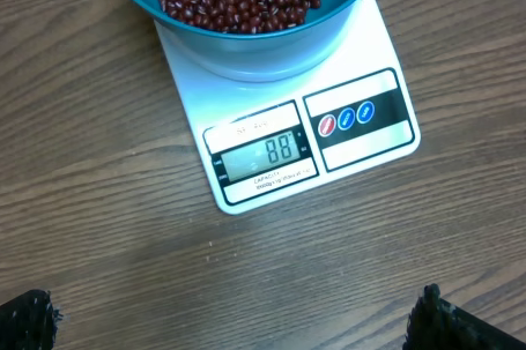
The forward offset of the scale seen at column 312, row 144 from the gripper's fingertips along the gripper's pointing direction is 17.5 cm.
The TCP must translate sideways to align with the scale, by 5.2 cm to the right.
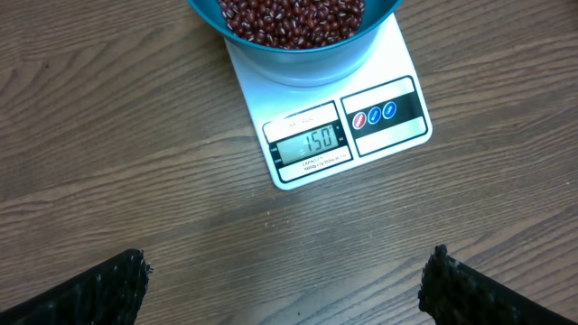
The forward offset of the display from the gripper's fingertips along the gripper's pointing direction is 17.3 cm.
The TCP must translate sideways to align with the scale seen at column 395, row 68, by 9.4 cm to the right.
